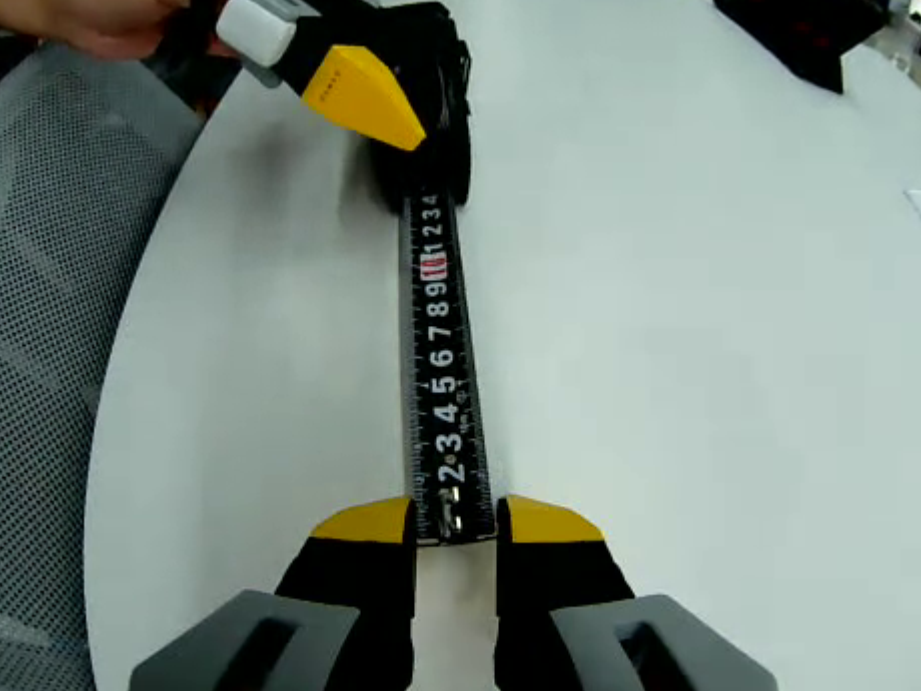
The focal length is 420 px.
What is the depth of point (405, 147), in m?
0.158
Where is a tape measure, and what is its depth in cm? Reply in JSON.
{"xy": [449, 487], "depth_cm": 11.1}
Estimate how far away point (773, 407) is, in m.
0.130
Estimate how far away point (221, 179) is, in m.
0.237
